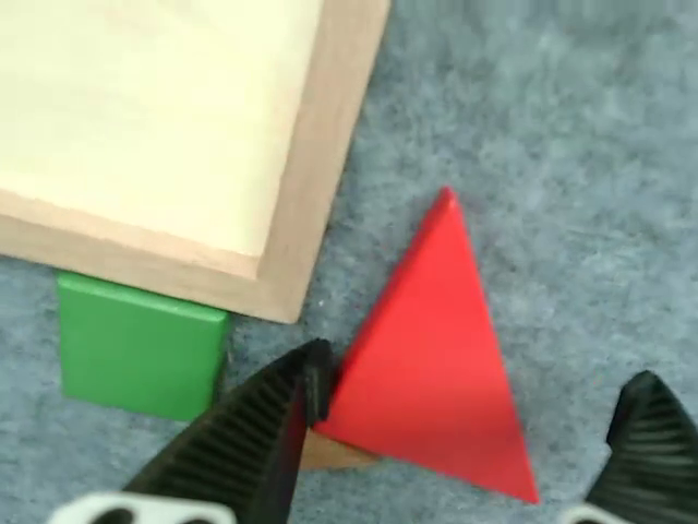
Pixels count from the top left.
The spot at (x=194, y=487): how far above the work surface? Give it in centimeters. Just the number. 4.5
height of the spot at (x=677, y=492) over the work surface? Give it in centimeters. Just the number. 4.7
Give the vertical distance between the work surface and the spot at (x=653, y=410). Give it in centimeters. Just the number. 2.9
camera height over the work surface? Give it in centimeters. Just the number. 9.5
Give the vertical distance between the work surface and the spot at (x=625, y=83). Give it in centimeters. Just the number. 0.0
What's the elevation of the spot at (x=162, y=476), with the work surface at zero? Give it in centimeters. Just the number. 4.4
